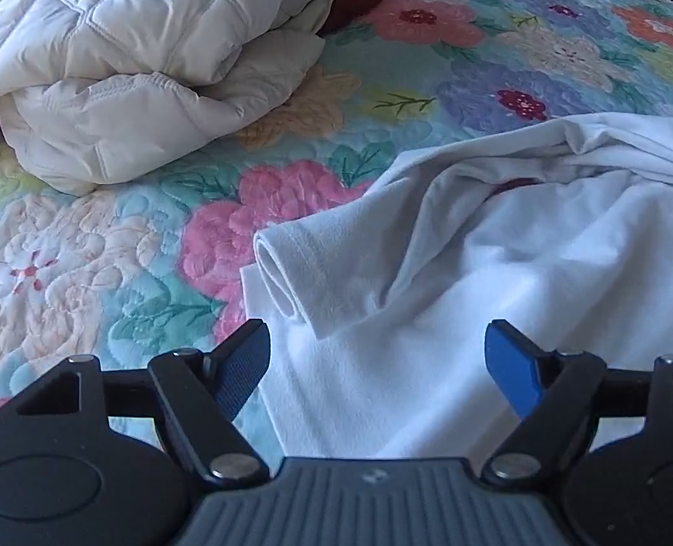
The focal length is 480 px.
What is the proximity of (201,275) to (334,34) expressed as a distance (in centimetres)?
34.2

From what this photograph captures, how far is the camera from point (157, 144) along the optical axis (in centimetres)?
31.1

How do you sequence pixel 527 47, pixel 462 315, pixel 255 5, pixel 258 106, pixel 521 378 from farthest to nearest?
1. pixel 527 47
2. pixel 258 106
3. pixel 255 5
4. pixel 462 315
5. pixel 521 378

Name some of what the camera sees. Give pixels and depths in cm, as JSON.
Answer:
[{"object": "short sleeve", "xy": [303, 263], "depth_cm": 22.3}, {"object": "floral quilt", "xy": [47, 257], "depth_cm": 29.3}]

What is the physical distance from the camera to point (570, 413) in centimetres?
7.4

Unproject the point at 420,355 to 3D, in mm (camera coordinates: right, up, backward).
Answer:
(42, -43, -240)

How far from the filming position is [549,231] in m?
0.291

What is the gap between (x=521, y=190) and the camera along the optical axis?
312 mm

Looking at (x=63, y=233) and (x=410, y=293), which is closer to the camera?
(x=410, y=293)

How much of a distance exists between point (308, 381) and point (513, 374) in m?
0.136

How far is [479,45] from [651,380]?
1.614 ft

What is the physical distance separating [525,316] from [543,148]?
15.7 centimetres

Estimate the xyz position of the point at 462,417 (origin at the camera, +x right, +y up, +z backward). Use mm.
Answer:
(53, -64, -196)

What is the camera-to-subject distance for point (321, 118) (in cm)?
38.4

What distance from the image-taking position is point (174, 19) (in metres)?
0.276

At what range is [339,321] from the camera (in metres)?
0.225

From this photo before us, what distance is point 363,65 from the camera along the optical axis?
438 mm

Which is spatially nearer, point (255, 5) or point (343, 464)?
point (343, 464)
